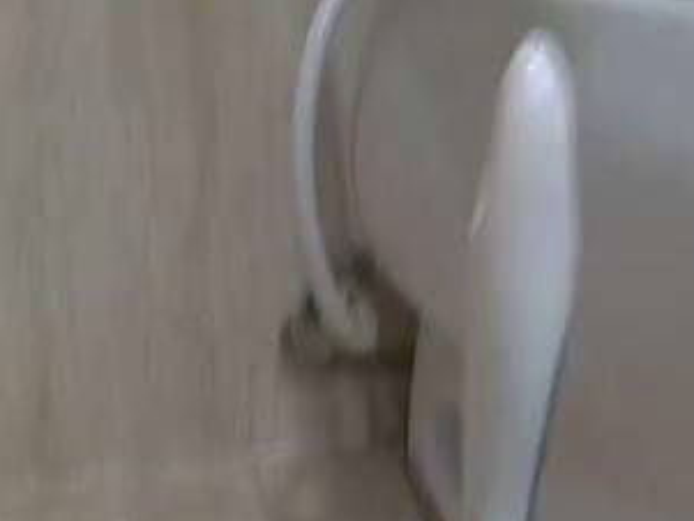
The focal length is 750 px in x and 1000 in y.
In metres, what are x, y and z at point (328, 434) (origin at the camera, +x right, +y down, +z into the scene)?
(-0.021, 0.151, 0.862)

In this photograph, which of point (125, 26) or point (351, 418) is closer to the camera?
point (125, 26)

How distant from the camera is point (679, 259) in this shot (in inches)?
12.80

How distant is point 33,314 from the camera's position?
0.766 metres

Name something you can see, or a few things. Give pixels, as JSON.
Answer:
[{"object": "toilet brush", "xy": [510, 353]}]

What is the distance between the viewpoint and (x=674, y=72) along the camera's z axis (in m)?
0.328

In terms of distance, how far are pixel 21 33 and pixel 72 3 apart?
4.8cm

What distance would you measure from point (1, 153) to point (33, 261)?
0.259 ft

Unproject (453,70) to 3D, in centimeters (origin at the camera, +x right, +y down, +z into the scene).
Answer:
(7.0, -9.4, 50.0)

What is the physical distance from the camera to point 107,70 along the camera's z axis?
29.48 inches

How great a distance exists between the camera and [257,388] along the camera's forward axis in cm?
84.1

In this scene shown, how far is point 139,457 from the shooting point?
821 mm

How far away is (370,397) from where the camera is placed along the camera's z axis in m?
0.871

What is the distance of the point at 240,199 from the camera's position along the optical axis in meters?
0.803

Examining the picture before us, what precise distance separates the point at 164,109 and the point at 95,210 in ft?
0.326

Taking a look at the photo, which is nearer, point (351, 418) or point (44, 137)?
point (44, 137)

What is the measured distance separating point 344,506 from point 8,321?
353 millimetres

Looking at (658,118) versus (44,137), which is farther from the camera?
(44,137)
